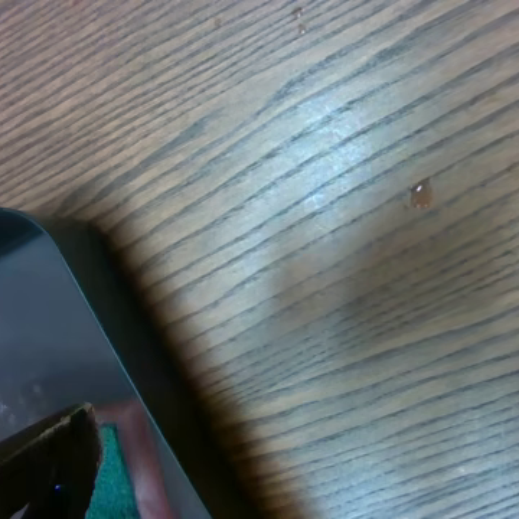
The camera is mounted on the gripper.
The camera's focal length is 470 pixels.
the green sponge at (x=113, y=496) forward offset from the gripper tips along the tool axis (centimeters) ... 8.1
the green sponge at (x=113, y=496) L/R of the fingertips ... left
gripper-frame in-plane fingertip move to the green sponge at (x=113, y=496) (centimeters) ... left 10.0 / down 12.4
